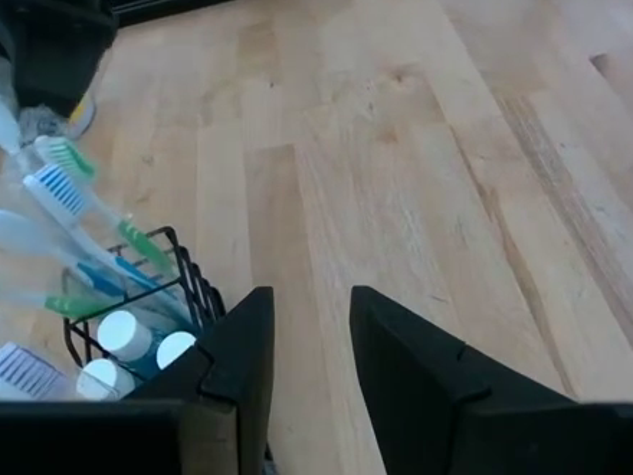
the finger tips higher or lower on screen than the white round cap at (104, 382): Higher.
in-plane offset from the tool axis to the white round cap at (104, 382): 8.7 cm left, 9.2 cm down.
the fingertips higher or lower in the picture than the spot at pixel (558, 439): Higher.
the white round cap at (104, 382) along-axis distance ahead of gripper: 8.4 cm.
